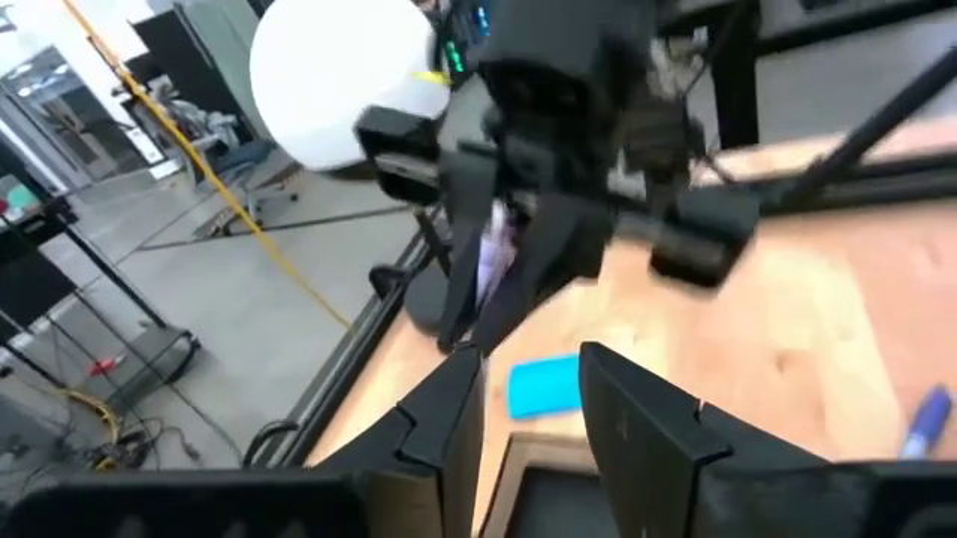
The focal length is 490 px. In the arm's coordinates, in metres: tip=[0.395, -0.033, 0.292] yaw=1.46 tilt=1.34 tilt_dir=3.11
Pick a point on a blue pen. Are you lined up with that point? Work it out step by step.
Blue pen: pixel (929, 425)
Spot straight below the gripper: below the picture
Error right in the picture ≈ 0.224 m
Error up in the picture ≈ 0.142 m
Picture right, in the arm's axes = (cos(yaw), sin(yaw)) = (cos(1.46), sin(1.46)) = (0.111, 0.994)
Picture up, in the arm's axes = (-sin(yaw), cos(yaw)) = (-0.994, 0.111)
Move = error right × picture right + error up × picture up = 0.224 × (0.111, 0.994) + 0.142 × (-0.994, 0.111) = (-0.116, 0.238) m
Goal = tip + move = (0.395, -0.033) + (-0.116, 0.238) = (0.279, 0.205) m
Length of the move = √((-0.116)² + 0.238²) = 0.265 m
Lined up (within 0.02 m)? 0.265 ≥ 0.02, so no
